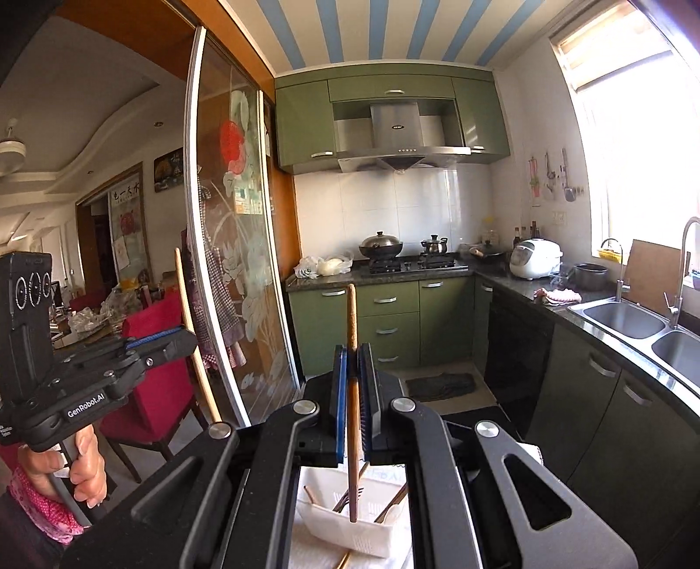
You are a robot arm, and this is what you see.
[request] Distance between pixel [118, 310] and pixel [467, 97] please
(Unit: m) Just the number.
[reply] 2.90
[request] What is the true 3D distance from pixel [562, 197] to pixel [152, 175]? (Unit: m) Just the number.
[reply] 3.58
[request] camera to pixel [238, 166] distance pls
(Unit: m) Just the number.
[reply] 1.16
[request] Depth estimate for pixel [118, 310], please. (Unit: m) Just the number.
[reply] 1.31
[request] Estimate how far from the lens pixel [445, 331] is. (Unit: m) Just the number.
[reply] 1.78
